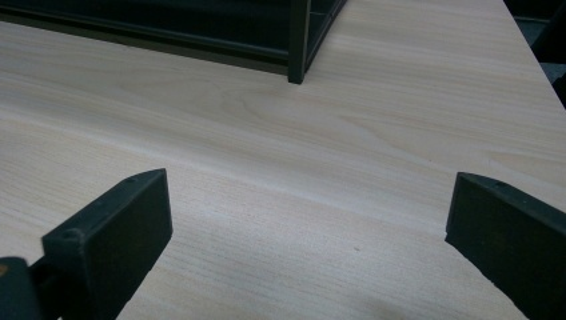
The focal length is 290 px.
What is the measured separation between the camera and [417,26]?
38.7 centimetres

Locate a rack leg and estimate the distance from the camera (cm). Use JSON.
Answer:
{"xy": [298, 40], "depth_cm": 26.5}

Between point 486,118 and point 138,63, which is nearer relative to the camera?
point 486,118

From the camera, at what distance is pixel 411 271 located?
0.564ft

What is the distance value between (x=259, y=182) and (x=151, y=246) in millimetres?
138

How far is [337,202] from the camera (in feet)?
0.67

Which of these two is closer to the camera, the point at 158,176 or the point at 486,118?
the point at 158,176

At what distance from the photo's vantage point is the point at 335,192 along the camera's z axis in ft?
0.69

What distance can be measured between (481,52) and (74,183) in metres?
0.43

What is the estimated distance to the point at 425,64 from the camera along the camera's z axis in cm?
32.4

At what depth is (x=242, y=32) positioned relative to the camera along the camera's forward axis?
0.994 feet

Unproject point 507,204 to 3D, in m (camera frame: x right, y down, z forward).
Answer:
(0.059, 0.012, 0.076)

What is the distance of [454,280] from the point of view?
16.8 centimetres

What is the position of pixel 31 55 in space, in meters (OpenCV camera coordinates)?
(-0.280, -0.117, 0.322)

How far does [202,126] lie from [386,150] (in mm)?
157

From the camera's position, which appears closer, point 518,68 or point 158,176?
point 158,176

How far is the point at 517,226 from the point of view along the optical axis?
73 mm

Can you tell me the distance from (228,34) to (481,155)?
0.855 feet
